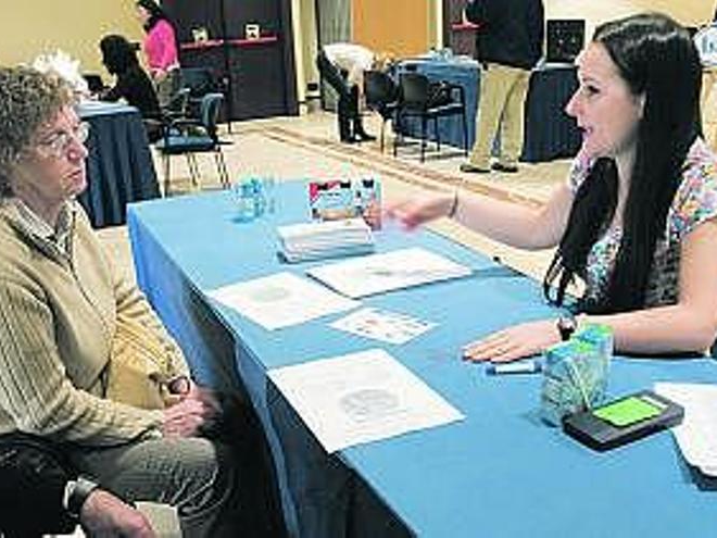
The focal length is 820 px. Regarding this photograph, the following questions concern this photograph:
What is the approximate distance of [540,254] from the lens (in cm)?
436

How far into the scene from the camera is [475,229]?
7.24 feet

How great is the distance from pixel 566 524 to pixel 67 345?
1.07m

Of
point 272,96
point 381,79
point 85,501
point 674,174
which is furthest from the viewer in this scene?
point 272,96

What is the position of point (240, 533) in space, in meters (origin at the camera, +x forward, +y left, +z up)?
(1.83, 0.26, -0.59)

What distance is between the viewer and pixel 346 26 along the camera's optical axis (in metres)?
11.0

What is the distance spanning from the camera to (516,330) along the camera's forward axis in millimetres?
1524

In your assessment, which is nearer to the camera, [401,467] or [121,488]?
[401,467]

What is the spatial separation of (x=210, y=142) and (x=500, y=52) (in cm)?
232

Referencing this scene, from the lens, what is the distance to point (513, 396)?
1357 mm

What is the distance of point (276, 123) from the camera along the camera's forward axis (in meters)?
10.4

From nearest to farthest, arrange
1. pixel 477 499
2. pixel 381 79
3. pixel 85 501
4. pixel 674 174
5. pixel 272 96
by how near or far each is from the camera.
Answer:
1. pixel 477 499
2. pixel 85 501
3. pixel 674 174
4. pixel 381 79
5. pixel 272 96

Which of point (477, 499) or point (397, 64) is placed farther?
point (397, 64)

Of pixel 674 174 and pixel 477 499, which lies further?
pixel 674 174

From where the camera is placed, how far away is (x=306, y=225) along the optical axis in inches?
91.5

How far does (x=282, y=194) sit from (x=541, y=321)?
148cm

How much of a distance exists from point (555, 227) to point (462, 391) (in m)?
0.86

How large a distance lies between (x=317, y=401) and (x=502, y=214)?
988mm

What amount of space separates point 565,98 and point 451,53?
206 centimetres

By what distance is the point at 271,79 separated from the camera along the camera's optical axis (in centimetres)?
1074

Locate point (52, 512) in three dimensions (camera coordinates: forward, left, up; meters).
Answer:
(1.38, 0.52, -0.41)

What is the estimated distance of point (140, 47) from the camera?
954cm

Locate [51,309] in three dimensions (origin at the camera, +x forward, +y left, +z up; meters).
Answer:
(1.61, 0.61, -0.08)
